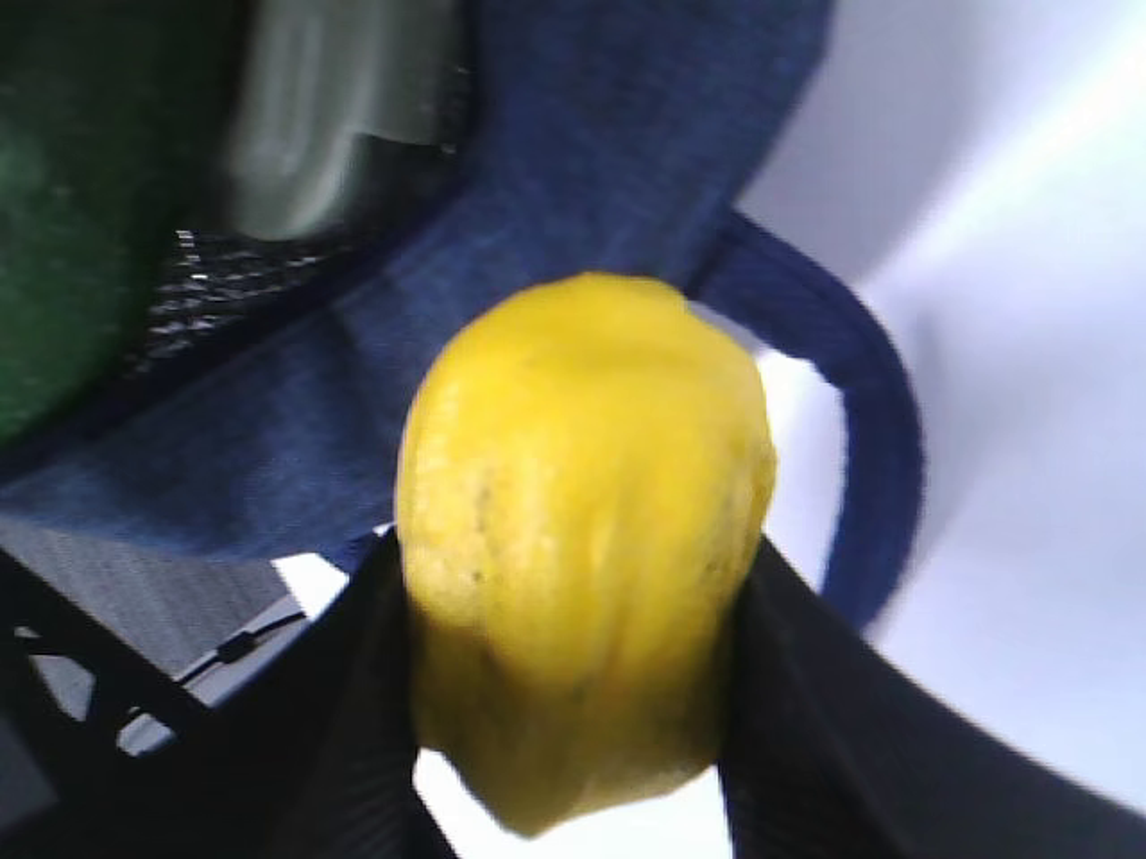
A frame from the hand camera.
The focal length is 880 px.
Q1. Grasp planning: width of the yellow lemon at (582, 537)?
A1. 0.042m

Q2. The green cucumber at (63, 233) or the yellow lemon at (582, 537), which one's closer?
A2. the yellow lemon

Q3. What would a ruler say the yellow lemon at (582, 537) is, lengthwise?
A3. 0.064m

